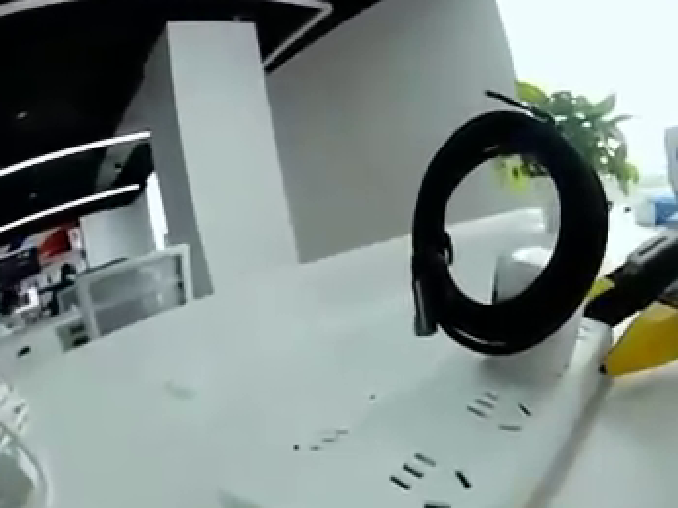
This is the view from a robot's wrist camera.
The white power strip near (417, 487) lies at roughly ten centimetres from the camera.
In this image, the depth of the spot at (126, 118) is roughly three hundred ninety-nine centimetres.
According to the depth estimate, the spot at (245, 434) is twenty-one centimetres from the camera.
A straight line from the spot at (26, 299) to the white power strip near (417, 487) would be five hundred fourteen centimetres long.
